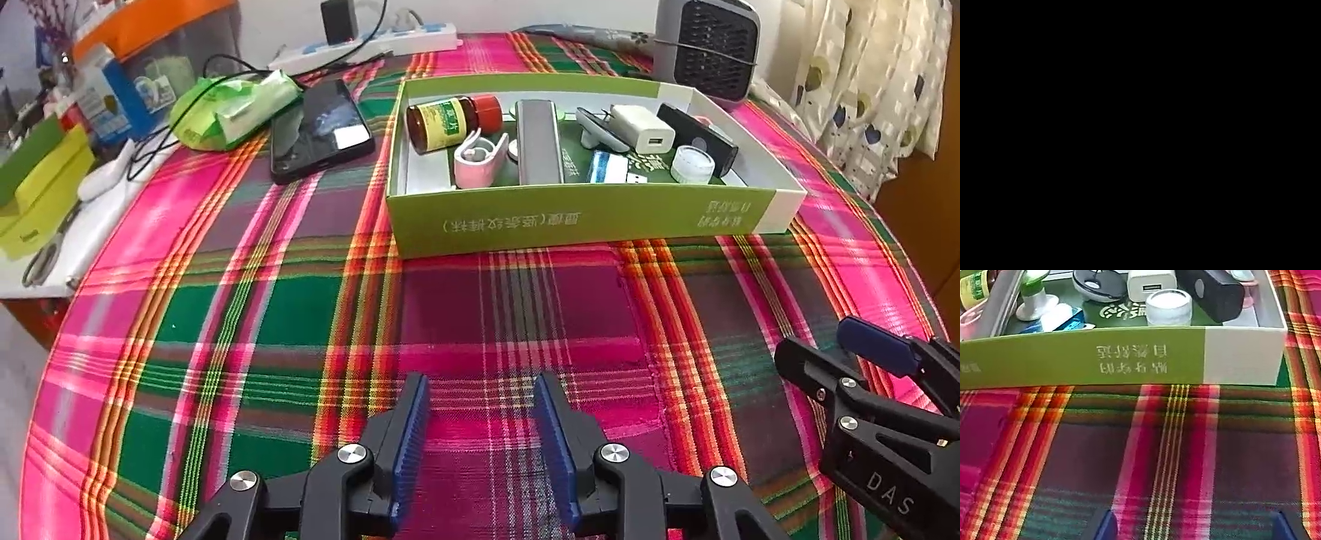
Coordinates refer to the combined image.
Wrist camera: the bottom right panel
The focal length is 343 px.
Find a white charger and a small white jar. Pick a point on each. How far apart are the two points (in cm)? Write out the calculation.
White charger: at (1151, 280), depth ~ 20.7 cm
Small white jar: at (1170, 306), depth ~ 18.2 cm
Difference across the image ~ 3.2 cm
Depth difference = 20.7 - 18.2 = 2.5 cm
Total distance = sqrt(difference across the image**2 + depth difference**2) = sqrt(3.2**2 + 2.5**2) = 4.1 cm
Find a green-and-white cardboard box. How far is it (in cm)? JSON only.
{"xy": [1084, 367], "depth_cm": 15.8}
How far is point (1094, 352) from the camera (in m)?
0.150
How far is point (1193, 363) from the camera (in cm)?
15.7
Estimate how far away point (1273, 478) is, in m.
0.137
